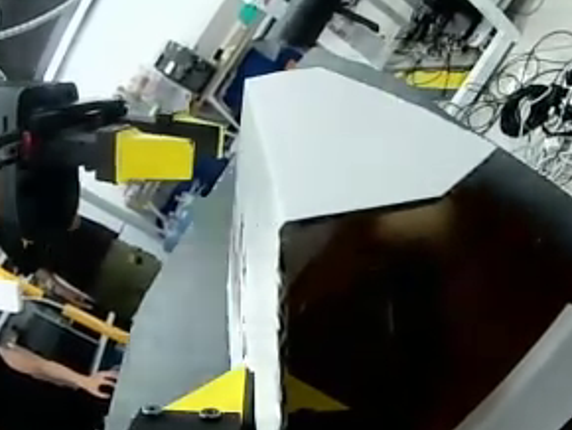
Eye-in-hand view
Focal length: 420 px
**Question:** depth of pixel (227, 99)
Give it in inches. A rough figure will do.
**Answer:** 177

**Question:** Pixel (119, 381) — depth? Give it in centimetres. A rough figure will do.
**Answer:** 69

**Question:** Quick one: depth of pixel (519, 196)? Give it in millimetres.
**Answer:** 150

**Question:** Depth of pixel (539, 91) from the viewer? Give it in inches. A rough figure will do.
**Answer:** 44

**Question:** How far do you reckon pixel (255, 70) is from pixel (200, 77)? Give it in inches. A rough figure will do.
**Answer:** 24

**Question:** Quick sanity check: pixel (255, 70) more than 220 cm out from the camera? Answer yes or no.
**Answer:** yes

